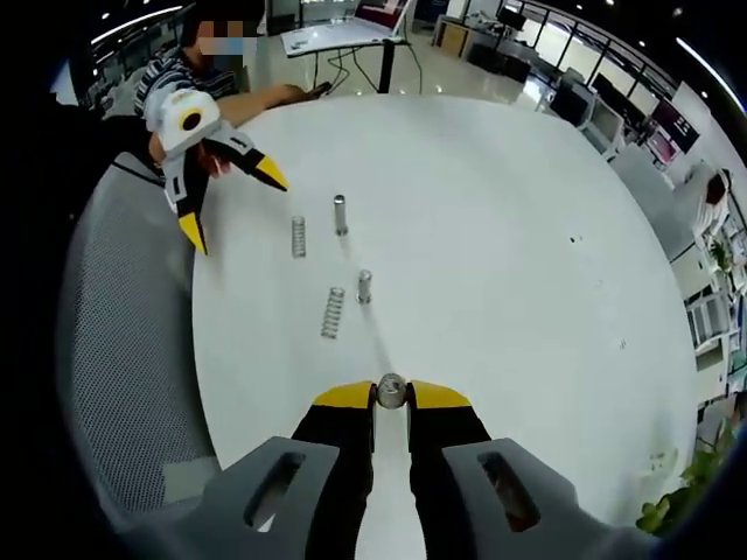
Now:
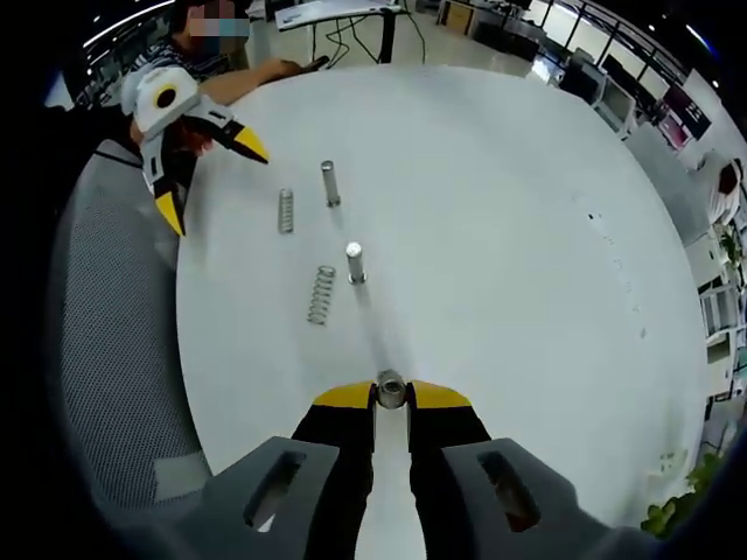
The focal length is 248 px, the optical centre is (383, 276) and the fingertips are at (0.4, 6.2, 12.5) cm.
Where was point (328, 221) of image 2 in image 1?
[337, 247]
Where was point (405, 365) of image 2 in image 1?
[405, 373]
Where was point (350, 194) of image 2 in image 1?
[357, 222]
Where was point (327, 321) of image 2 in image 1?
[337, 335]
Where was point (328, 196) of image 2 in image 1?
[337, 226]
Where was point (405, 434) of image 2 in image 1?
[405, 434]
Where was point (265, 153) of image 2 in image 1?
[284, 182]
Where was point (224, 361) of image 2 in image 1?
[240, 370]
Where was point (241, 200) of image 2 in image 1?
[255, 222]
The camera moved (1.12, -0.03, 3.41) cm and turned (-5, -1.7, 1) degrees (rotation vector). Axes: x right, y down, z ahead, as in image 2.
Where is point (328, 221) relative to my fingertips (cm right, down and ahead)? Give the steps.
Same point in image 1: (337, 247)
Lens distortion: too large to triangulate
Estimated depth ≈ 25.0 cm
Right of the camera ≈ -5.7 cm
Down from the camera ≈ -5.8 cm
From the fingertips = (right, down, depth) - fingertips = (-5.7, -5.8, 25.0) - (0.4, 6.2, 12.5) = (-6.1, -12.0, 12.5) cm
Between the fingers? no
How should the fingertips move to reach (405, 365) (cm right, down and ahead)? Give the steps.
Same point in image 1: (405, 373)
Lens distortion: too large to triangulate
Estimated depth ≈ 20.2 cm
Right of the camera ≈ 1.9 cm
Down from the camera ≈ 7.7 cm
From the fingertips = (right, down, depth) - fingertips = (1.9, 7.7, 20.2) - (0.4, 6.2, 12.5) = (1.5, 1.5, 7.7) cm
Between the fingers? no
